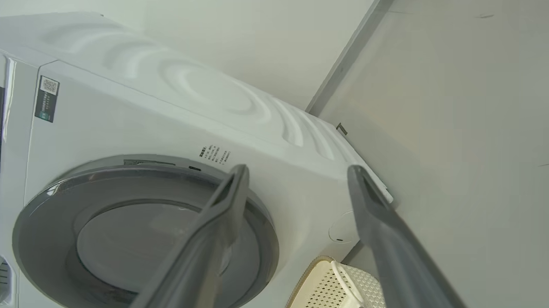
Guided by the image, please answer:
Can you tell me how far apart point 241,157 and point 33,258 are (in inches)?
13.92

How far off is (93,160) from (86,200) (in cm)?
6.1

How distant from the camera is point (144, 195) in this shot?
0.384 meters

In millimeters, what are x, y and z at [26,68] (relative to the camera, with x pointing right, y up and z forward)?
(-300, 103, 304)

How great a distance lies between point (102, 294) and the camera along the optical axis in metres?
0.472

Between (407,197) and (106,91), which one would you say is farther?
(407,197)

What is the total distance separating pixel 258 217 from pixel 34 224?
325mm

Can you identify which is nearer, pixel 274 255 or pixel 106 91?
pixel 106 91

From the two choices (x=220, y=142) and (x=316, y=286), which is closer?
(x=220, y=142)

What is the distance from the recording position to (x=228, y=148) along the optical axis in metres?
0.378

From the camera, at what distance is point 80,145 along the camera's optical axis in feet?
1.167

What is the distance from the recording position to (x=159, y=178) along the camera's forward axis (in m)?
0.362

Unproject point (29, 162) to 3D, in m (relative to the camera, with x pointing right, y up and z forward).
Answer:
(-0.348, -0.012, 0.363)

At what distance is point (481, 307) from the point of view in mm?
364

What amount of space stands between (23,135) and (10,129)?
0.018 m

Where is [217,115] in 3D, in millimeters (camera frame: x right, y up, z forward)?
(-88, 59, 396)

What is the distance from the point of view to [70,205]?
1.230ft

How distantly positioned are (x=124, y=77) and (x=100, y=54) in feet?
0.270

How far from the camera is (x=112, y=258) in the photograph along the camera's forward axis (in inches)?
17.92

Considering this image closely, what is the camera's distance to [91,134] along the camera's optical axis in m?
0.350

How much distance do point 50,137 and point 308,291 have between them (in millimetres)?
501
